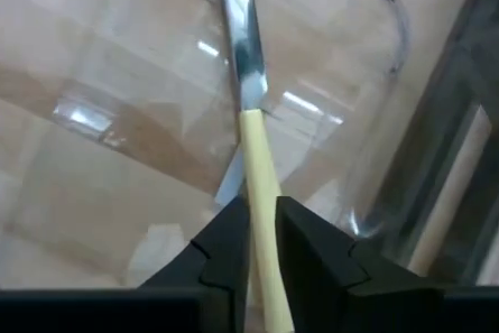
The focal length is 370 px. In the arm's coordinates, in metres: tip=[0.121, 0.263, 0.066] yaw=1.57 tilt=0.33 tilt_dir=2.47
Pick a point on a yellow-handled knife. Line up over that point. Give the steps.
Yellow-handled knife: at (256, 156)
Going straight down, the gripper lands at: (226, 176)
Gap right in the image ≈ 0.012 m
Gap up in the image ≈ 0.010 m
Image right, in the arm's axes = (cos(yaw), sin(yaw)) = (cos(1.57), sin(1.57)) = (0.001, 1.000)
Image up, in the arm's axes = (-sin(yaw), cos(yaw)) = (-1.000, 0.001)
Move = gap right × image right + gap up × image up = 0.012 × (0.001, 1.000) + 0.010 × (-1.000, 0.001) = (-0.010, 0.012) m
New position = tip + move = (0.121, 0.263) + (-0.010, 0.012) = (0.111, 0.275) m
Distance to move = √((-0.010)² + 0.012²) = 0.016 m
Lined up before moving (within 0.02 m)? 0.016 < 0.02, so yes
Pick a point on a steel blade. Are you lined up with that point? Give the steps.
Steel blade: at (238, 34)
Going straight down, the gripper lands at: (226, 176)
Gap right in the image ≈ 0.005 m
Gap up in the image ≈ 0.068 m
Image right, in the arm's axes = (cos(yaw), sin(yaw)) = (cos(1.57), sin(1.57)) = (0.001, 1.000)
Image up, in the arm's axes = (-sin(yaw), cos(yaw)) = (-1.000, 0.001)
Move = gap right × image right + gap up × image up = 0.005 × (0.001, 1.000) + 0.068 × (-1.000, 0.001) = (-0.068, 0.005) m
New position = tip + move = (0.121, 0.263) + (-0.068, 0.005) = (0.053, 0.268) m
Distance to move = √((-0.068)² + 0.005²) = 0.068 m
Lined up (within 0.02 m)? 0.068 ≥ 0.02, so no
